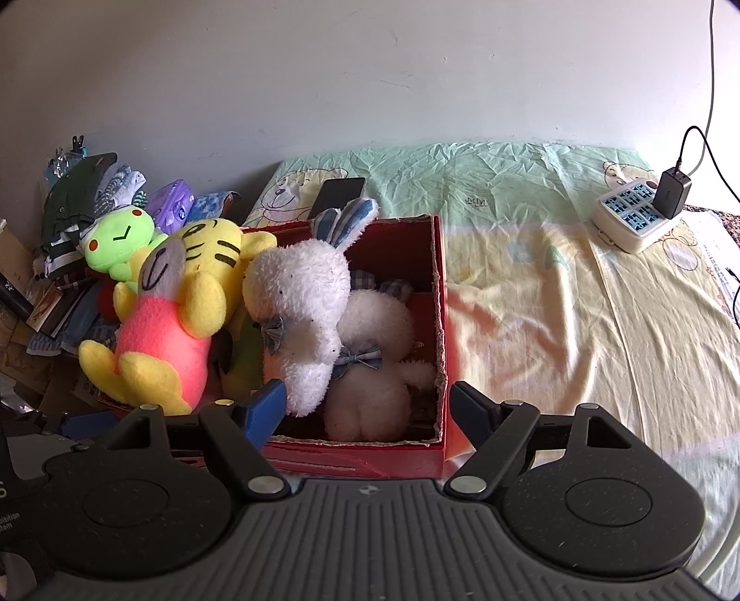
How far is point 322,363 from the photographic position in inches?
7.86

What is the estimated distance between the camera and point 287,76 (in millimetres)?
517

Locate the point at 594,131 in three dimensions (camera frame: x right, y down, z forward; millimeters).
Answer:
(426, -324, 499)

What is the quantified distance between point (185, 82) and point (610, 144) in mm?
855

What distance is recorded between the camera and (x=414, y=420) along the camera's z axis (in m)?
0.231

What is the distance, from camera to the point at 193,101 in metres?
0.557

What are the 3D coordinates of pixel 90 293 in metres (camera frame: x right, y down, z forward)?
(-0.543, -0.015, 0.511)

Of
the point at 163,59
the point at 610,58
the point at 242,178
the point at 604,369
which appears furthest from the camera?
the point at 242,178

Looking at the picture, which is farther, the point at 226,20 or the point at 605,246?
the point at 226,20

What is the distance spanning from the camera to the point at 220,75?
0.512 metres

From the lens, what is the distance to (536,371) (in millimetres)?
306

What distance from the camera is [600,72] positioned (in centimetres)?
40.3

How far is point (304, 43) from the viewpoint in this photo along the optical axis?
46.4 cm

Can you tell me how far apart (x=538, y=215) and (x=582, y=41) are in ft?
1.128

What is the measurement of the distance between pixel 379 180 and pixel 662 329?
1.539ft

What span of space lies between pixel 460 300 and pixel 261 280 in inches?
9.16

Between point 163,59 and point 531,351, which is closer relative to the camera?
point 531,351

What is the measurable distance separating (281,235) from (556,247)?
32.6 cm

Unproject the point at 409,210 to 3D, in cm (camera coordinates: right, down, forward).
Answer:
(5.6, -13.1, 48.5)

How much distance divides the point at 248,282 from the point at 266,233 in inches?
2.23

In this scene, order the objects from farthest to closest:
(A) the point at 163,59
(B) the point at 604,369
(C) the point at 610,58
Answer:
(A) the point at 163,59 → (C) the point at 610,58 → (B) the point at 604,369

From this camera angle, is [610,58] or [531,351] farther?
[610,58]

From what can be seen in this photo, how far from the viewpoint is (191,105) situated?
1.852 feet
